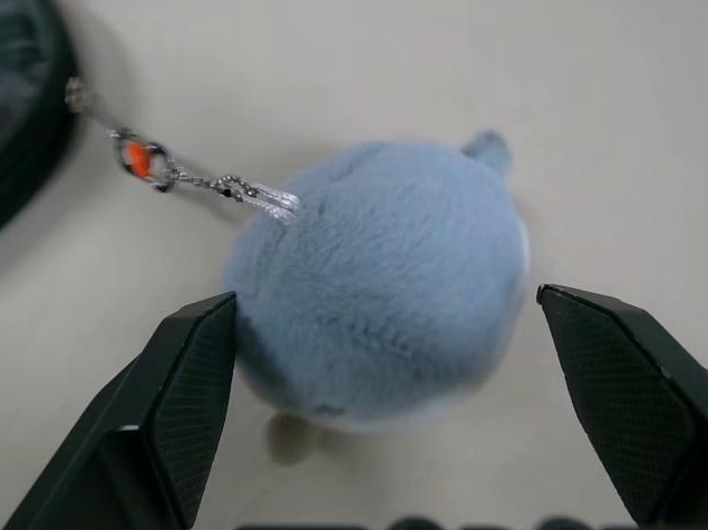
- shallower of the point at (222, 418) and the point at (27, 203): the point at (222, 418)
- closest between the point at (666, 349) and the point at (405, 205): the point at (666, 349)
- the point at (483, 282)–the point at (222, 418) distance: 5.9 cm
